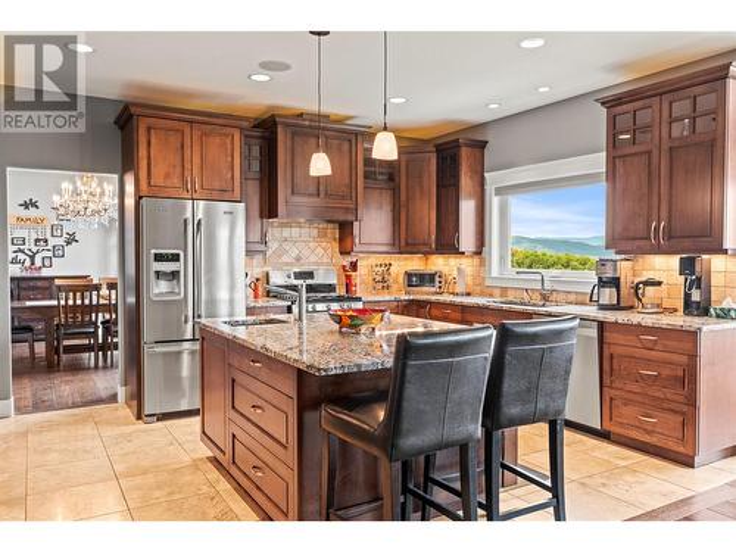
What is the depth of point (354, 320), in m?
3.248
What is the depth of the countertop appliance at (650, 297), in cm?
434.8
